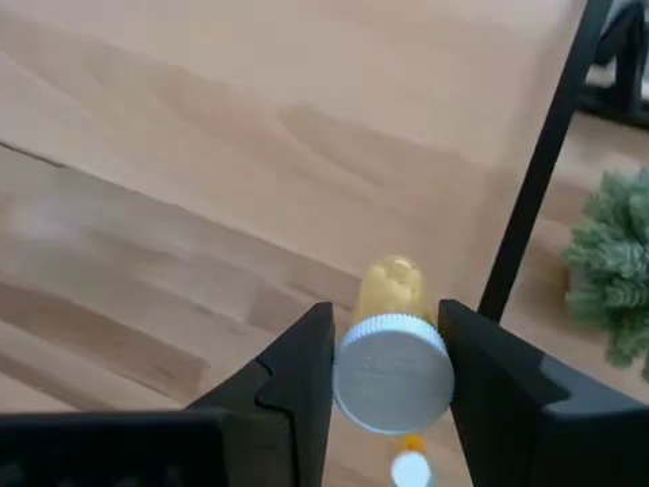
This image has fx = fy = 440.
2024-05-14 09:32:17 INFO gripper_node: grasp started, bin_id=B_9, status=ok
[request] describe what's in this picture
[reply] A black gripper has a white-capped, yellowish container between its jaws above a pale wooden surface, with a green plant and a black bar to the right.
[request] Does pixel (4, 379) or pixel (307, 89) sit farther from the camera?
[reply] Pixel (4, 379).
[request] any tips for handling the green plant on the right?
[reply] Touch it gently so the leaves don't get crushed or snapped off.
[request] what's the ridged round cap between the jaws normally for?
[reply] closing a container
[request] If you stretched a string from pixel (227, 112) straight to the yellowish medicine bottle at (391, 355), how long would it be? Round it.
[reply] 21 cm.
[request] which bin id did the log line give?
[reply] B_9
